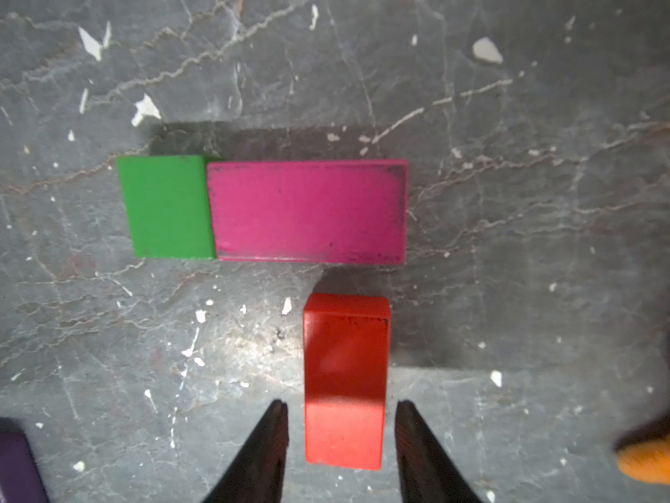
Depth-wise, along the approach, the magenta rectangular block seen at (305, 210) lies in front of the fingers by 1.9 cm.
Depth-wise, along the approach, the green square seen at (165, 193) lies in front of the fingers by 2.3 cm.
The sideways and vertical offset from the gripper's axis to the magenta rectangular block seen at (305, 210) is 1.3 cm to the left and 6.0 cm up.
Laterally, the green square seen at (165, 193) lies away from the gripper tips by 5.7 cm to the left.
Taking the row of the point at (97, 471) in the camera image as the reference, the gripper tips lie above it.
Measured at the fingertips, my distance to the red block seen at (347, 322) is 3.2 cm.
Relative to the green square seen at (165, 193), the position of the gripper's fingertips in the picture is lower.
